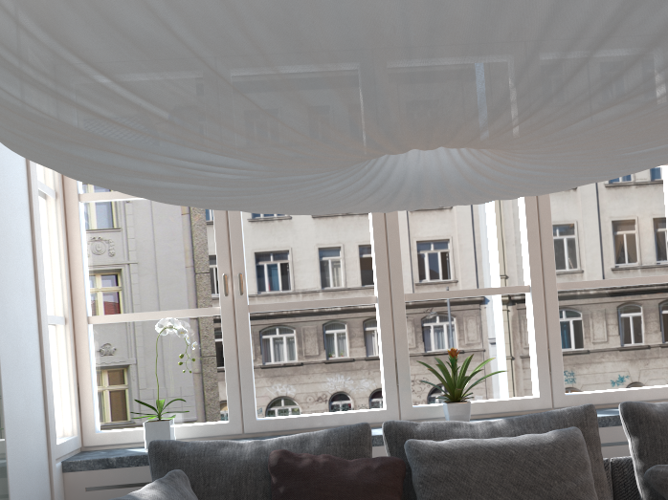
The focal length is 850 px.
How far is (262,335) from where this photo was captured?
60012mm

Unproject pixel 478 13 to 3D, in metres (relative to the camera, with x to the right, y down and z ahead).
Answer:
(0.14, -0.23, 0.85)

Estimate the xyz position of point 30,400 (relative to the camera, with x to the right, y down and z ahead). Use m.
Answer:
(-1.07, 0.53, 2.95)

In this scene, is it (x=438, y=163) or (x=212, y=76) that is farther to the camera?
(x=438, y=163)

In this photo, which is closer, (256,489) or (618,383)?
(256,489)

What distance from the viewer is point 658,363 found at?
162 feet

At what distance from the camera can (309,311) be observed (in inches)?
2345

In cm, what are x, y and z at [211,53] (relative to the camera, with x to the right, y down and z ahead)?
(-13, -20, 91)

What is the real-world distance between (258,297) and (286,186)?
5933cm

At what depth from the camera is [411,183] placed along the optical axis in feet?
5.07

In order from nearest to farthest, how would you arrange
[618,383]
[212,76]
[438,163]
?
[212,76]
[438,163]
[618,383]

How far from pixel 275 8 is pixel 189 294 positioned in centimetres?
6030

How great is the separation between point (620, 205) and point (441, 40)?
53.6 m

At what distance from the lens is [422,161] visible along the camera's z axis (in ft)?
4.93

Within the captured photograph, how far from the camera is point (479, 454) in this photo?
9.55 feet

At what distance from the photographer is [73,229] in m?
3.68

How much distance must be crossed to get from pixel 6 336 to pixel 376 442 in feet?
4.75

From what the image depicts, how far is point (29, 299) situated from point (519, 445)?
1832 mm

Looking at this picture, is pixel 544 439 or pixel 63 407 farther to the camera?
pixel 63 407

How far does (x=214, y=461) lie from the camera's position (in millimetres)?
2985

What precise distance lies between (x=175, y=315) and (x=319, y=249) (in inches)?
2214

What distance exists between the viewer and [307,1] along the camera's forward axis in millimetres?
832

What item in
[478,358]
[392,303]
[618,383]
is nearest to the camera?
[392,303]
